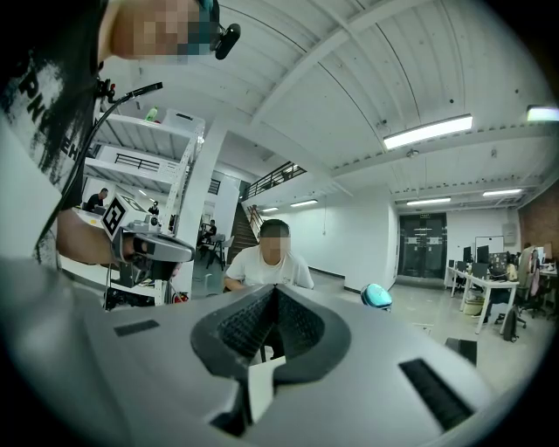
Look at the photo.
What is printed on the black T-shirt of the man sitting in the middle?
His T-shirt is white, not black.

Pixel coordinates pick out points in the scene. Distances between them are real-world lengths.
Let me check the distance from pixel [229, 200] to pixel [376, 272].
approximately 4.43m

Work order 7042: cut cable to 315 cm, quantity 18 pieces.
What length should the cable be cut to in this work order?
The cable should be cut to 315 cm.

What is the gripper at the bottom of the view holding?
The gripper doesn't appear to be holding anything.

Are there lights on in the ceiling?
Yes, several long ceiling lights are on.

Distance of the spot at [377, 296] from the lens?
approximately 0.25m

